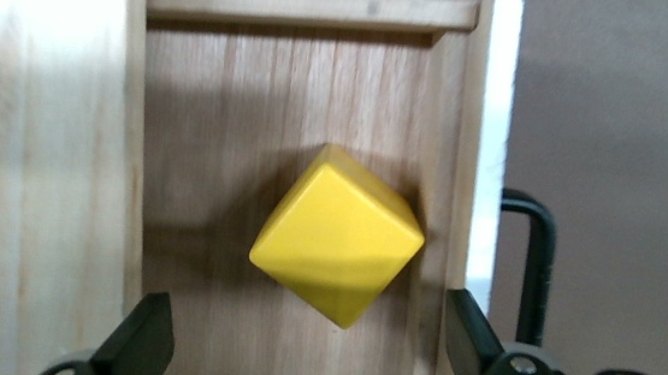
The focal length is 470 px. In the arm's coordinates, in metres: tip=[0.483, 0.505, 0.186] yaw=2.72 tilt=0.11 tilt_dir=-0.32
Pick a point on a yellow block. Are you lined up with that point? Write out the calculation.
Yellow block: at (337, 236)
Spot straight below the gripper: (313, 286)
Gap right in the picture: about 0.010 m
Gap up in the picture: about 0.020 m
Picture right, in the arm's axes = (cos(yaw), sin(yaw)) = (cos(2.72), sin(2.72)) = (-0.912, 0.409)
Picture up, in the arm's axes = (-sin(yaw), cos(yaw)) = (-0.409, -0.912)
Move = gap right * picture right + gap up * picture up = 0.010 * (-0.912, 0.409) + 0.020 * (-0.409, -0.912) = (-0.017, -0.014) m
Goal = tip + move = (0.483, 0.505) + (-0.017, -0.014) = (0.466, 0.491) m
Distance to move = sqrt((-0.017)^2 + (-0.014)^2) = 0.022 m
Lined up (within 0.02 m)? 0.022 >= 0.02, so no
